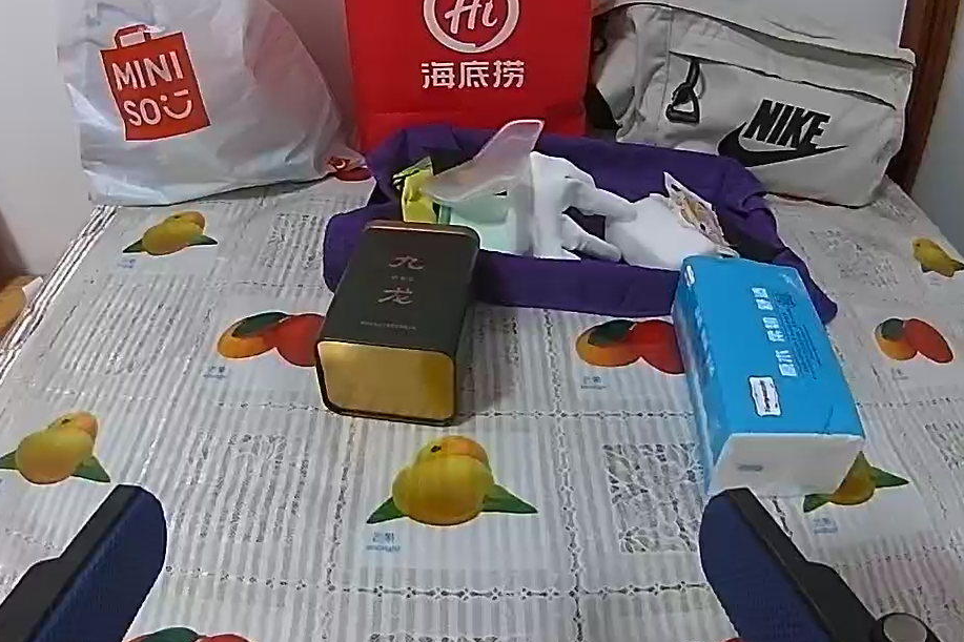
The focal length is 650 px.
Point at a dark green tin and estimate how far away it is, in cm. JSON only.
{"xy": [397, 303], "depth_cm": 37.0}
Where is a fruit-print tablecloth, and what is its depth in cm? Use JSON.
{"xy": [444, 587], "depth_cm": 29.8}
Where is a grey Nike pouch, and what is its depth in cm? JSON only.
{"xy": [759, 103], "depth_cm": 54.3}
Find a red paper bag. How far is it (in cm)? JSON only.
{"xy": [469, 9], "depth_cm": 54.3}
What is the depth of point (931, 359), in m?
0.405
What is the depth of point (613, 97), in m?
0.611
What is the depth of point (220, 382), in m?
0.410
